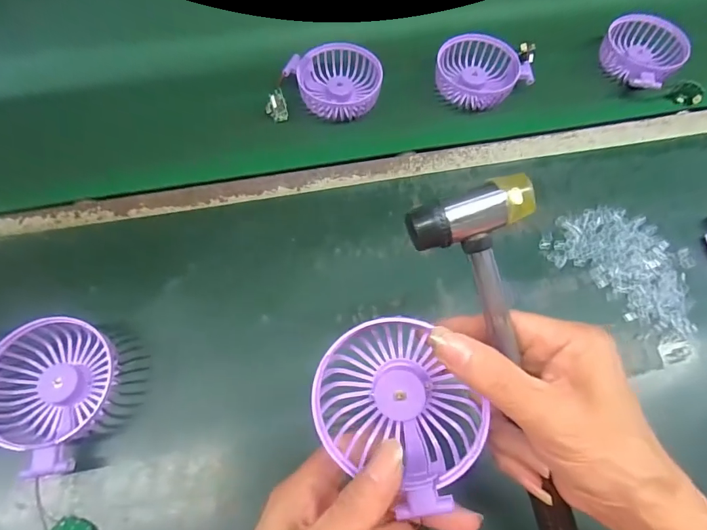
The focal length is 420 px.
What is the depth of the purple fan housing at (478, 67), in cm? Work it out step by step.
Edge pixels: (435, 74), (534, 75)
Physical span ≈ 11.0 cm
Span in the image = √((534 - 435)² + (75 - 74)²) = 99 px
Depth = focal length × physical span / span in the image = 420 × 11.0 / 99 = 46.7 cm
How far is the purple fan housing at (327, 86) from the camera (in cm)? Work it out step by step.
Edge pixels: (282, 74), (383, 74)
Physical span ≈ 10.9 cm
Span in the image = 383 - 282 = 101 px
Depth = focal length × physical span / span in the image = 420 × 10.9 / 101 = 45.3 cm
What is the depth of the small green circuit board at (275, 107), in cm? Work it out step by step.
Edge pixels: (274, 89), (280, 122)
Physical span ≈ 3.5 cm
Span in the image = √((280 - 274)² + (122 - 89)²) = 34 px
Depth = focal length × physical span / span in the image = 420 × 3.5 / 34 = 43.2 cm
